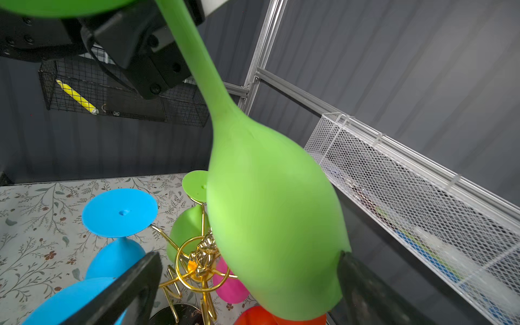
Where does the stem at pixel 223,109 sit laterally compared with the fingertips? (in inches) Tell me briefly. About 0.4 in to the left, I think.
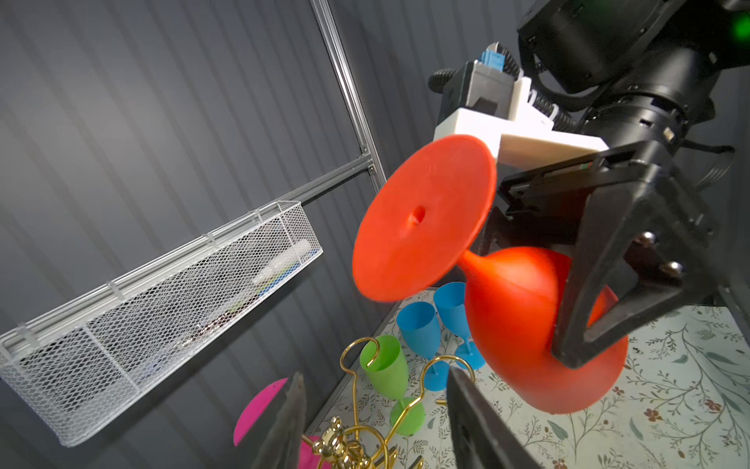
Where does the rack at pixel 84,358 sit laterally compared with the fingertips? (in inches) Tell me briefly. About 12.2 in to the left, I think.
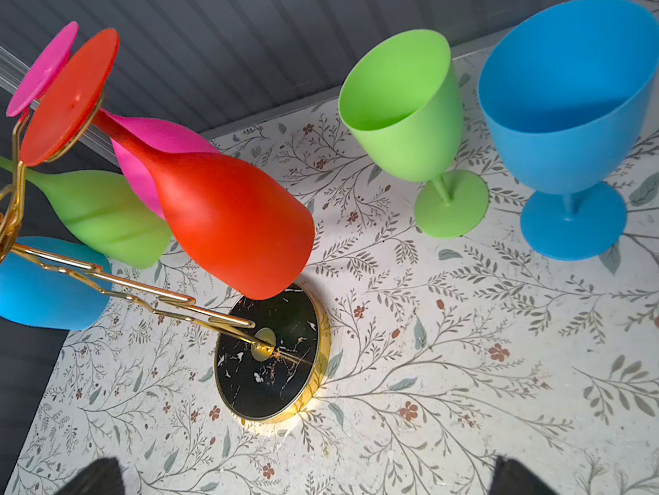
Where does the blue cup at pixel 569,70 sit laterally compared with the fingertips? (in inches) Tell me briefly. About 6.7 in to the right, I think.
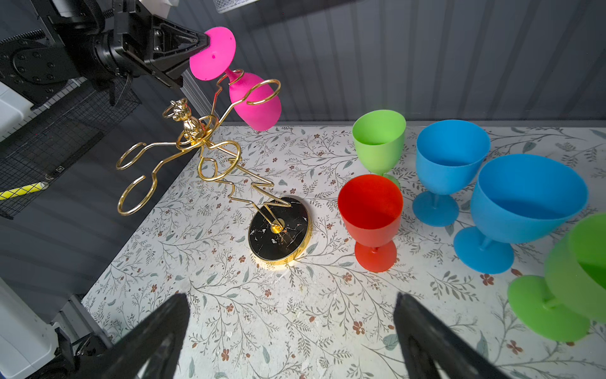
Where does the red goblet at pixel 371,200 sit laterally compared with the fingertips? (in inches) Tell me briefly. About 5.0 in to the right, I think.
